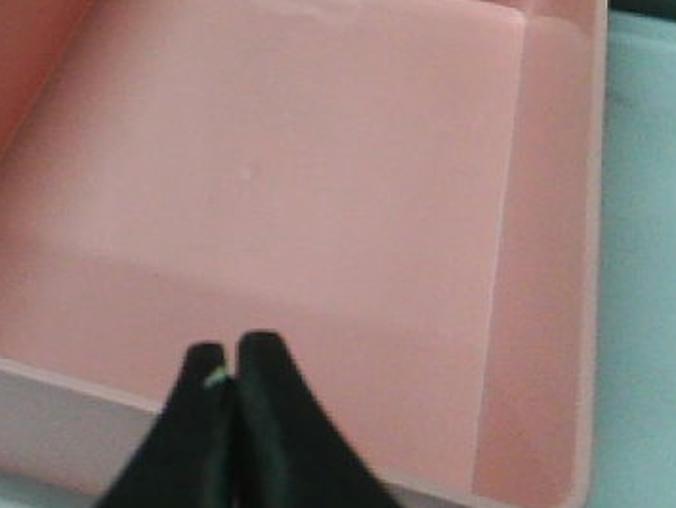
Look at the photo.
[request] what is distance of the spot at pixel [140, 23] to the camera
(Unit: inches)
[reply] 18.0in
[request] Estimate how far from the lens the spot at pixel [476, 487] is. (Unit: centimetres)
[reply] 34.1cm
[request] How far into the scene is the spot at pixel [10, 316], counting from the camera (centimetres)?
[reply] 35.6cm
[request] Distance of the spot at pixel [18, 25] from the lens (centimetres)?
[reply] 38.6cm
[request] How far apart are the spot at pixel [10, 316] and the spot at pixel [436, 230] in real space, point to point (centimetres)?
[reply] 17.9cm
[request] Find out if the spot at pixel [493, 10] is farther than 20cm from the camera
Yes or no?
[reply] Yes
